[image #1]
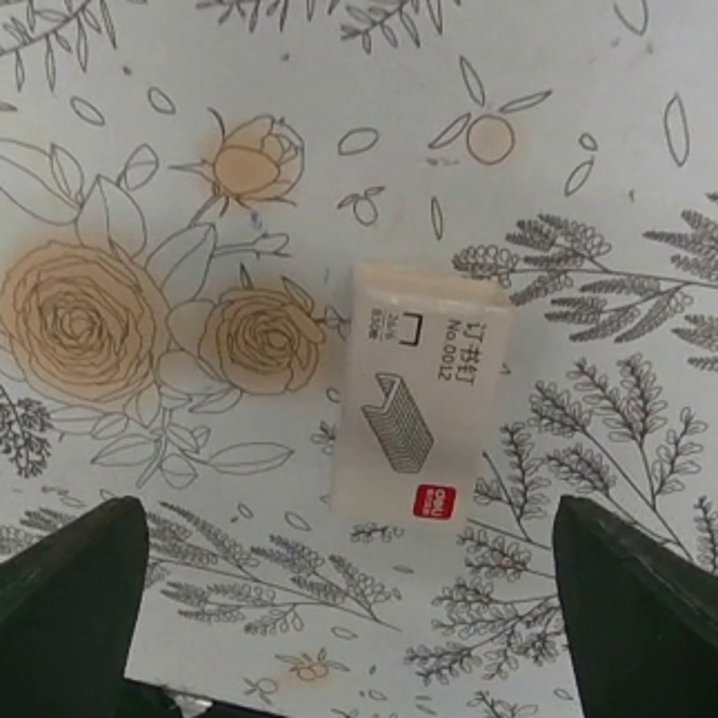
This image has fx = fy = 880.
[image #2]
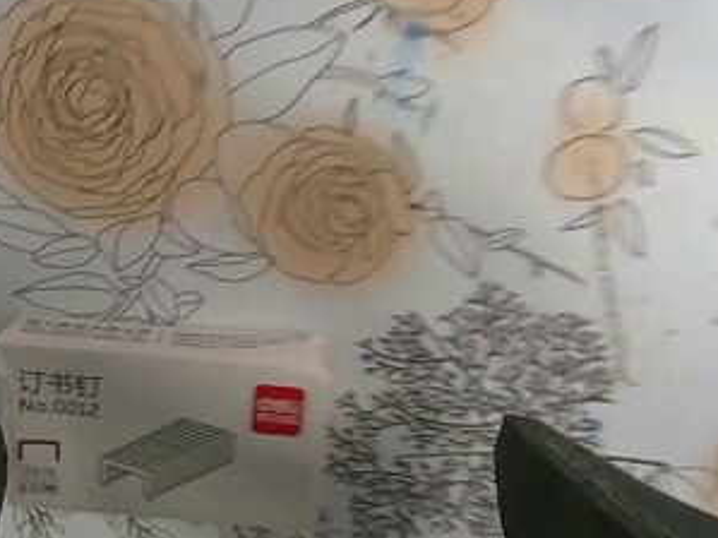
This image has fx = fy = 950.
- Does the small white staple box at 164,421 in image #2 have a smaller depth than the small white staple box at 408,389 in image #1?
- yes
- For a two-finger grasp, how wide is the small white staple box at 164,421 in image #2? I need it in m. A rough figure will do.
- approx. 0.03 m
